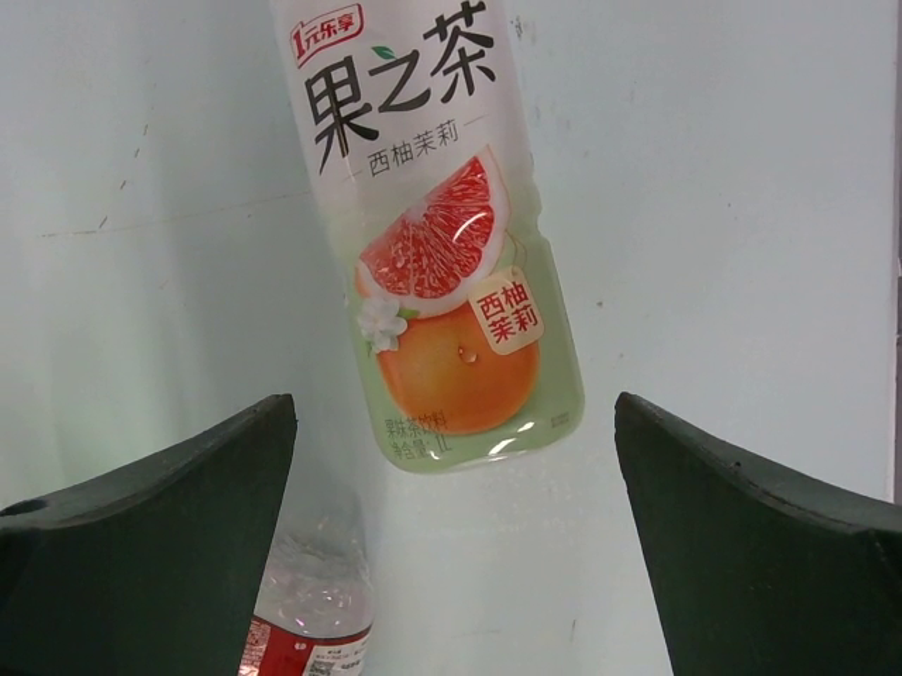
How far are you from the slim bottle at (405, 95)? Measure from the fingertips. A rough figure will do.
Approximately 10 cm.

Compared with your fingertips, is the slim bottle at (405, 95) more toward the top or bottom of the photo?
Top.

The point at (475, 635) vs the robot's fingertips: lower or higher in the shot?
Lower.

